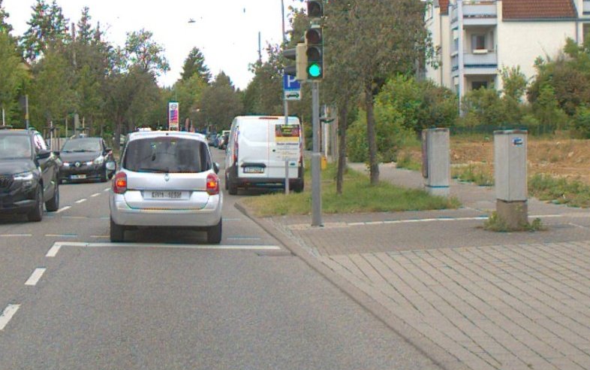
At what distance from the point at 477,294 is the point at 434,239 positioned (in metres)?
5.34

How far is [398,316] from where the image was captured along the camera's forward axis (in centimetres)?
1092

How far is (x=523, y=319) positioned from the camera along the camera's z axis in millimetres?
10439

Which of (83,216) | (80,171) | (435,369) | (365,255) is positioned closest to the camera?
(435,369)

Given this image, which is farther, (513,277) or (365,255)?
(365,255)

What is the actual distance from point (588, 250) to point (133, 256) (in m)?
5.79

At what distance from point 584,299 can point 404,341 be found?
2.60m

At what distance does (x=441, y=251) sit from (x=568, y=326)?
5.71 meters

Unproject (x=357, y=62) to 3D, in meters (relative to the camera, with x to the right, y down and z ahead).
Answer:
(1.33, -2.47, 25.91)

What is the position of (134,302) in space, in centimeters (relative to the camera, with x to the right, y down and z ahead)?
(-155, 108, 1165)

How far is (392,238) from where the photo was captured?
17.7 metres

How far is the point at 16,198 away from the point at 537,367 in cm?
1425

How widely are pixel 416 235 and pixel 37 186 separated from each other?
23.0ft

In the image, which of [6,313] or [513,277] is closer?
[6,313]

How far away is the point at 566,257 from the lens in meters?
14.5

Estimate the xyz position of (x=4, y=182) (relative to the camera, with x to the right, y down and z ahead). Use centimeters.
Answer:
(-507, -3, 2088)

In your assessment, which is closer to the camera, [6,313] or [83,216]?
[6,313]

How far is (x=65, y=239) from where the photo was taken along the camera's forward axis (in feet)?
60.0

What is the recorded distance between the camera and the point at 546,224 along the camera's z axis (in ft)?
62.7

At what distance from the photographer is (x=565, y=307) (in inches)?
437

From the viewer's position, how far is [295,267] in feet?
49.4

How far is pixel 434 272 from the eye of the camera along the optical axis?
13.8 meters

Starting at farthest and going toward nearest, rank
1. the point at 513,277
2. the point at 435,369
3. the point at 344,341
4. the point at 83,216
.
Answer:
the point at 83,216
the point at 513,277
the point at 344,341
the point at 435,369
